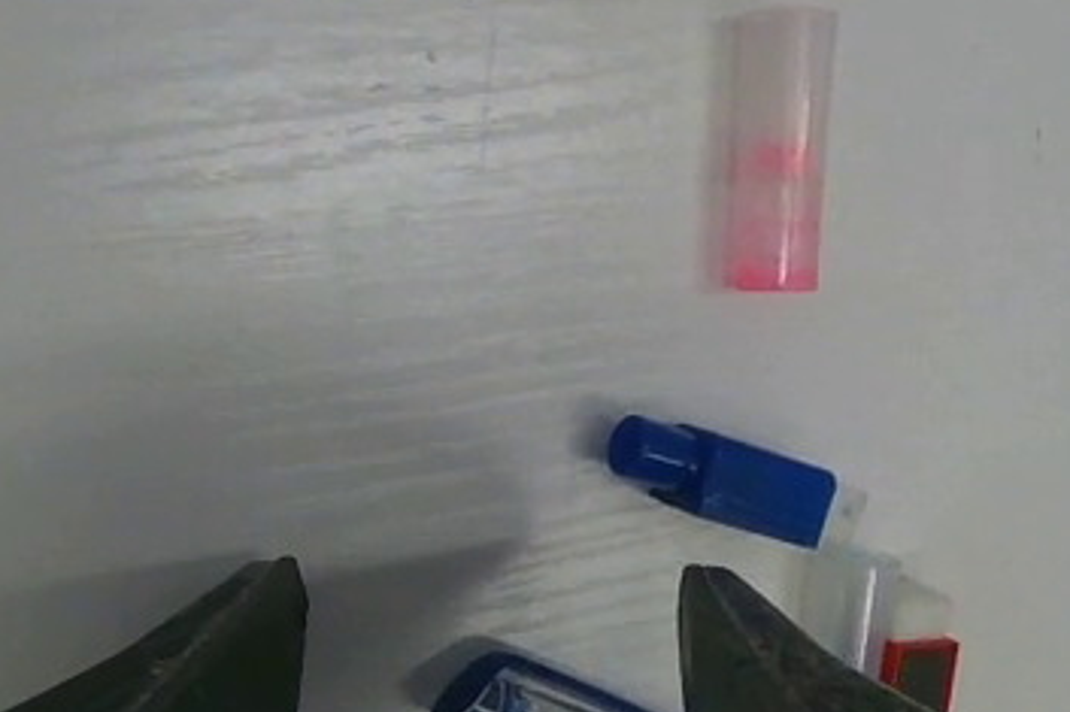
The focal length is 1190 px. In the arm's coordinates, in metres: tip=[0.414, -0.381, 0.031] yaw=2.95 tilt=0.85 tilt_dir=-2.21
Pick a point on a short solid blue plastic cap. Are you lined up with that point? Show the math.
Short solid blue plastic cap: at (716, 480)
Going straight down, the gripper lands at: (450, 564)
Offset right in the picture ≈ 0.035 m
Offset up in the picture ≈ 0.011 m
Picture right, in the arm's axes = (cos(yaw), sin(yaw)) = (cos(2.95), sin(2.95)) = (-0.982, 0.190)
Picture up, in the arm's axes = (-sin(yaw), cos(yaw)) = (-0.190, -0.982)
Move = offset right * picture right + offset up * picture up = 0.035 * (-0.982, 0.190) + 0.011 * (-0.190, -0.982) = (-0.036, -0.004) m
Target = tip + move = (0.414, -0.381) + (-0.036, -0.004) = (0.378, -0.385) m
Length of the move = sqrt((-0.036)^2 + (-0.004)^2) = 0.036 m
Lined up (within 0.02 m)? 0.036 >= 0.02, so no
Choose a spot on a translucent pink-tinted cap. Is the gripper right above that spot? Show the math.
Translucent pink-tinted cap: at (771, 146)
Going straight down, the gripper lands at: (450, 564)
Offset right in the picture ≈ 0.045 m
Offset up in the picture ≈ 0.057 m
Picture right, in the arm's axes = (cos(yaw), sin(yaw)) = (cos(2.95), sin(2.95)) = (-0.982, 0.190)
Picture up, in the arm's axes = (-sin(yaw), cos(yaw)) = (-0.190, -0.982)
Move = offset right * picture right + offset up * picture up = 0.045 * (-0.982, 0.190) + 0.057 * (-0.190, -0.982) = (-0.055, -0.047) m
Target = tip + move = (0.414, -0.381) + (-0.055, -0.047) = (0.359, -0.428) m
Length of the move = sqrt((-0.055)^2 + (-0.047)^2) = 0.072 m
Lined up (within 0.02 m)? 0.072 >= 0.02, so no
